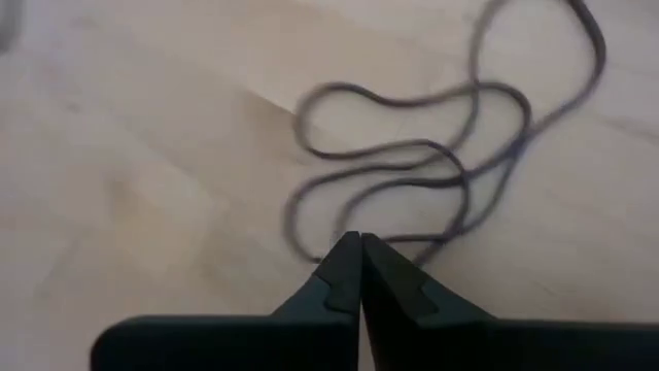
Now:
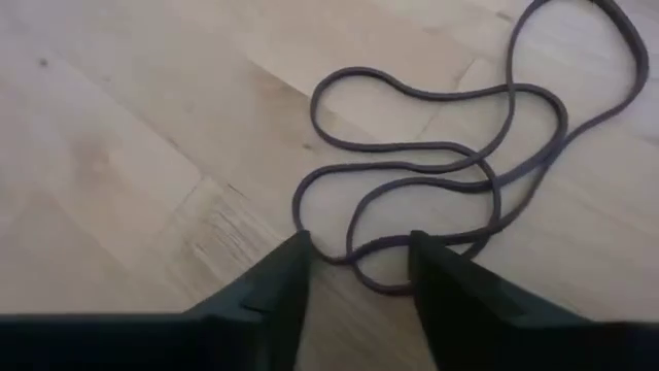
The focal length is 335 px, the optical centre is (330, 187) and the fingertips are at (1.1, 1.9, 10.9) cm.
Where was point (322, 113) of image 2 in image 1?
[309, 129]
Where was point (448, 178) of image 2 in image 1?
[422, 178]
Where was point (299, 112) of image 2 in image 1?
[286, 130]
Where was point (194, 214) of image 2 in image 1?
[210, 233]
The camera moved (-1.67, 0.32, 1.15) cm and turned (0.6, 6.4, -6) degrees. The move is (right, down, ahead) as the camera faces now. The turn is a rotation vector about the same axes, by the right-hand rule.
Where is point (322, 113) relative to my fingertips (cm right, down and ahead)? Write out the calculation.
Same point in image 1: (309, 129)
Lens distortion: small
Without the rotation = (309, 129) rotated by (-0.6, -6.4, 6) degrees = (277, 128)
Disparity in x = 277 - 322 = -45 px
Pixels from centre = 277 - 330 = -53 px
Depth = (focal length * move right - pixels from centre * move ahead) / disparity = (335 * (-1.67) - (-53) * 1.15) / (-45) = (-559.45 - (-60.95)) / (-45) = -498.5 / (-45) = 11.1 cm
Right of the camera = (x - centre x) * depth / focal length = (322 - 330) * 11.1 / 335 = -0.3 cm
Down from the camera = (y - centre y) * depth / focal length = (113 - 187) * 11.1 / 335 = -2.5 cm
Offset = (right, down, depth) - fingertips = (-0.3, -2.5, 11.1) - (1.1, 1.9, 10.9) = (-1.4, -4.4, 0.2) cm
Would closing now pinch that exact spot? no
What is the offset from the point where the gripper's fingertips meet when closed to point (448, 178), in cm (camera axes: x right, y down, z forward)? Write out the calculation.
Same point in image 1: (422, 178)
Lens distortion: small
Without the rotation = (422, 178) rotated by (-0.6, -6.4, 6) degrees = (383, 189)
Disparity in x = 383 - 448 = -65 px
Pixels from centre = 383 - 330 = 53 px
Depth = (focal length * move right - pixels from centre * move ahead) / disparity = (335 * (-1.67) - 53 * 1.15) / (-65) = (-559.45 - 60.95) / (-65) = -620.4 / (-65) = 9.5 cm
Right of the camera = (x - centre x) * depth / focal length = (448 - 330) * 9.5 / 335 = 3.3 cm
Down from the camera = (y - centre y) * depth / focal length = (178 - 187) * 9.5 / 335 = -0.3 cm
Offset = (right, down, depth) - fingertips = (3.3, -0.3, 9.5) - (1.1, 1.9, 10.9) = (2.2, -2.2, -1.4) cm
Would closing now pinch that exact spot? no
